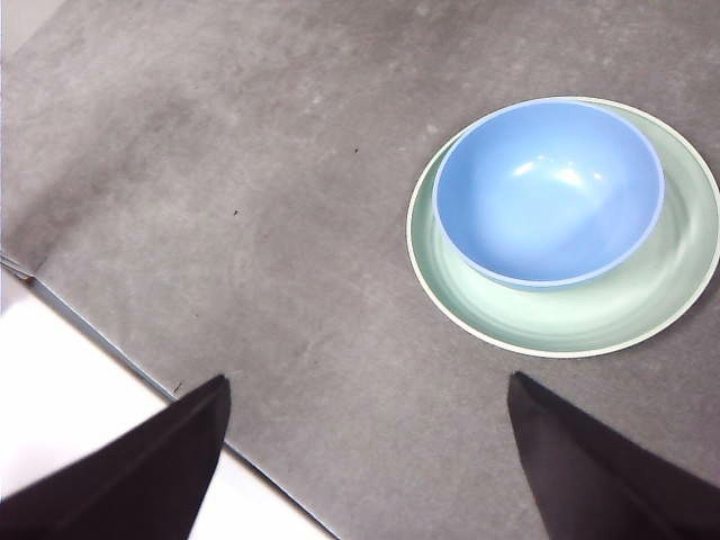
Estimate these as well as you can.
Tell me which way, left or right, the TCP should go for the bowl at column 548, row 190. right
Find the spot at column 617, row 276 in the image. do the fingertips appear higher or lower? lower
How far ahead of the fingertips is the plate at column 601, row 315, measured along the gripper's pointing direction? roughly 18.9 centimetres
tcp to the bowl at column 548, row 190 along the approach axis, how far roughly 26.7 centimetres
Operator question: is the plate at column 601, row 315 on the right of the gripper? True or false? true
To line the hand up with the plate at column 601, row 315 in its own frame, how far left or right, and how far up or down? right: 14.8 centimetres / down: 7.4 centimetres
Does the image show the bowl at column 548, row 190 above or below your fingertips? above
